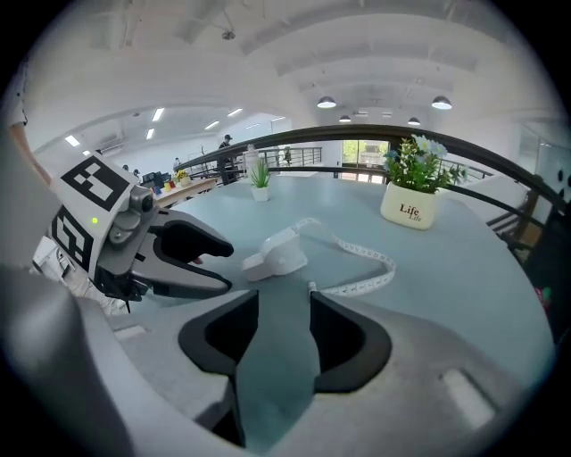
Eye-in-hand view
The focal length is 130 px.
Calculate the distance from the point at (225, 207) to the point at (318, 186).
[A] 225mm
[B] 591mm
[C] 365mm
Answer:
[C] 365mm
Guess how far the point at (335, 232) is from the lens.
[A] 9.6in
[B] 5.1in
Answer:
[A] 9.6in
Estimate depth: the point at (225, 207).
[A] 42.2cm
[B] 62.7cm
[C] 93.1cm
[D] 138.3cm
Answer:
[A] 42.2cm
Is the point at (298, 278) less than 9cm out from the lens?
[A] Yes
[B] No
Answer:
[B] No
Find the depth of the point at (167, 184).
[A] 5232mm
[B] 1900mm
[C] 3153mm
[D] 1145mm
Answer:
[D] 1145mm
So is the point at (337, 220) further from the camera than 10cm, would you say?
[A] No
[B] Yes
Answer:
[B] Yes
